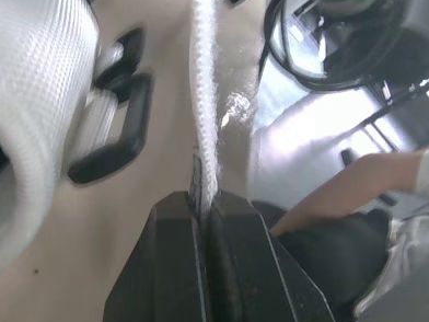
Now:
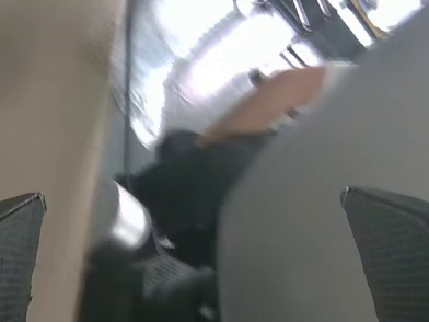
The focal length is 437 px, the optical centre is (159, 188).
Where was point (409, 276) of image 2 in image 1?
on the gripper
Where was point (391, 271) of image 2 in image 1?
on the gripper
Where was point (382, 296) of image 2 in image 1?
on the gripper
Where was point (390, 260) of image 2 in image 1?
on the gripper
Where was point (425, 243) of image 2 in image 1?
on the gripper
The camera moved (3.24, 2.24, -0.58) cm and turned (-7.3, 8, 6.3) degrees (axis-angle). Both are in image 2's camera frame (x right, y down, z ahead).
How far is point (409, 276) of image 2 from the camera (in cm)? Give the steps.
Same point in image 1: it moves with the camera, so can't triangulate
Depth by eye ≈ 7.8 cm
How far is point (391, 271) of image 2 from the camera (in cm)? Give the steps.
Same point in image 1: it moves with the camera, so can't triangulate
Depth by eye ≈ 8.5 cm
